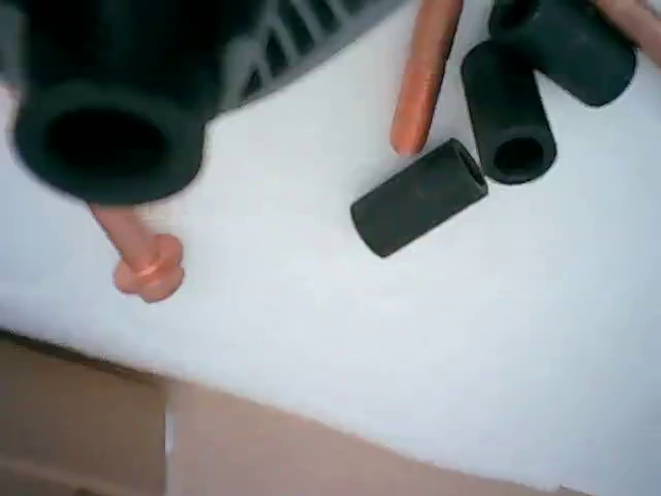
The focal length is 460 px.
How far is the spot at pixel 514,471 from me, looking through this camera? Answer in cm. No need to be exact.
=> around 20 cm
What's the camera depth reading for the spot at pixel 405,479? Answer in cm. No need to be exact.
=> around 20 cm
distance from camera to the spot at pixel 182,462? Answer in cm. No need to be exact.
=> around 21 cm
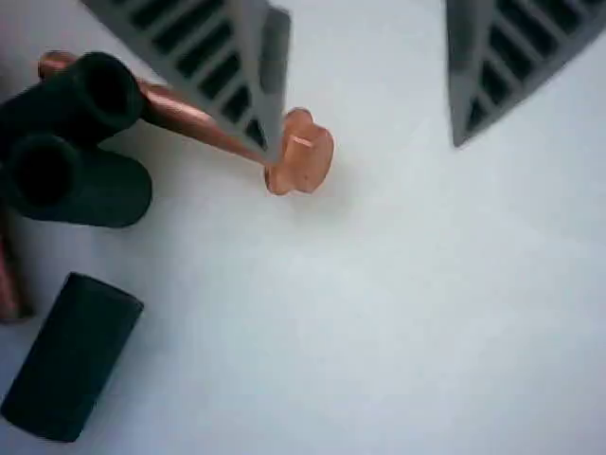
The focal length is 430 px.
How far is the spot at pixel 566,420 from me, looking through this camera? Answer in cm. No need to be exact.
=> around 25 cm
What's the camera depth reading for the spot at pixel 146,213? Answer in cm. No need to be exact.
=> around 22 cm
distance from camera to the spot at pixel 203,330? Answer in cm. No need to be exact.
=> around 23 cm
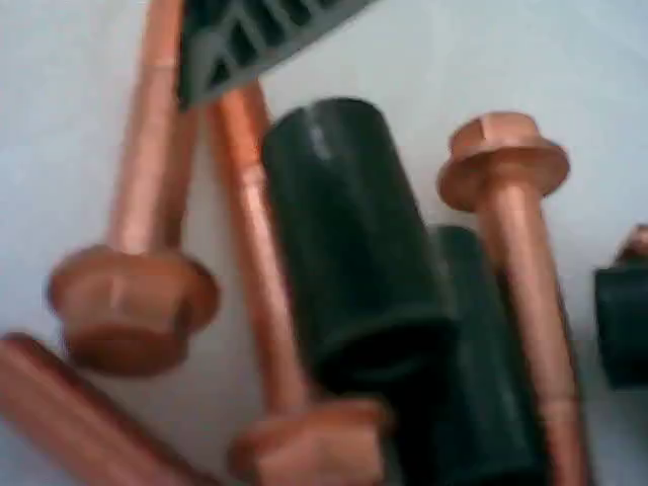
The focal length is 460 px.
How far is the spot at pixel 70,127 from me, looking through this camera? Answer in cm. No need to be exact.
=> around 15 cm
